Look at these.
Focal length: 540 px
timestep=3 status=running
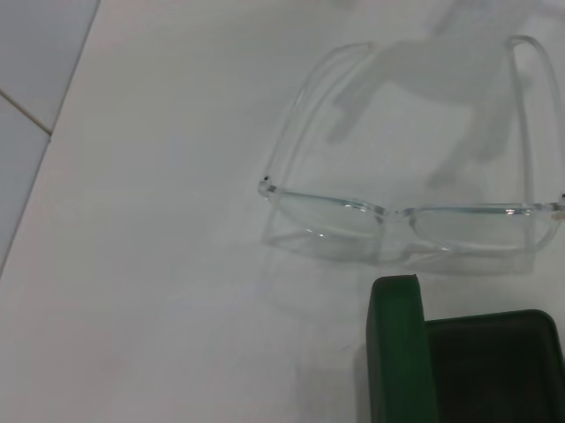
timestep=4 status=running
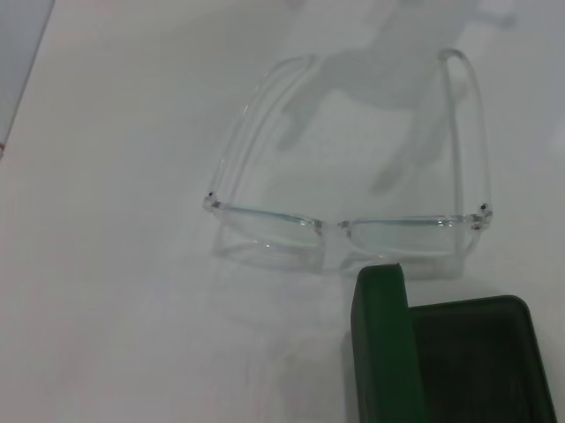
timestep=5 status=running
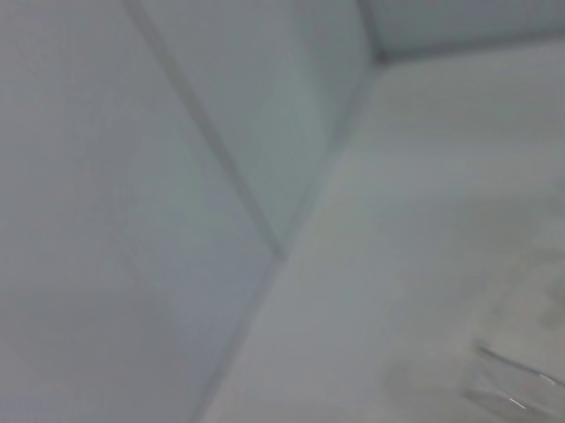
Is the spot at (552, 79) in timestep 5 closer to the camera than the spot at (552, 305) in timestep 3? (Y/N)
N.
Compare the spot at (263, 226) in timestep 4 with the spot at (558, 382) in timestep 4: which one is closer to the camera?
spot at (558, 382) in timestep 4
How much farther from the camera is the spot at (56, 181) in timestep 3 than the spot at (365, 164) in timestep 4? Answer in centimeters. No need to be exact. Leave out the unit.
9
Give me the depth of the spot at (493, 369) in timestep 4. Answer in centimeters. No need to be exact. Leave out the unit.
24
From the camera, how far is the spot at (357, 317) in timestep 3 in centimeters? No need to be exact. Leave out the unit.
28
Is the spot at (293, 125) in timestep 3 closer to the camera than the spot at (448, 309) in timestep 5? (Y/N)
Y.
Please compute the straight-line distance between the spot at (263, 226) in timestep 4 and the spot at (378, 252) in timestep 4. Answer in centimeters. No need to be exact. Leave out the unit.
7
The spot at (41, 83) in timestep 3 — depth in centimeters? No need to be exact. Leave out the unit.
43
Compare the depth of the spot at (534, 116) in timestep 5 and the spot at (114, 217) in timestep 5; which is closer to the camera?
spot at (114, 217) in timestep 5
